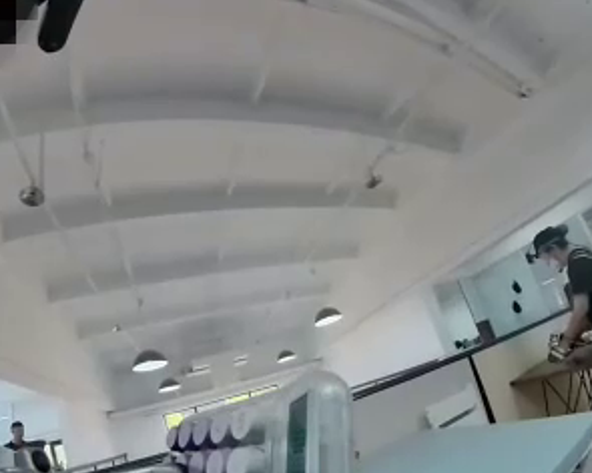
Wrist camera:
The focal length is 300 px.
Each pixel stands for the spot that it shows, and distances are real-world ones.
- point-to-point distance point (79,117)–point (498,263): 612 centimetres
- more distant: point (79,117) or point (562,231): Point (79,117)
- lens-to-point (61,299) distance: 369 centimetres
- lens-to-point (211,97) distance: 269 centimetres
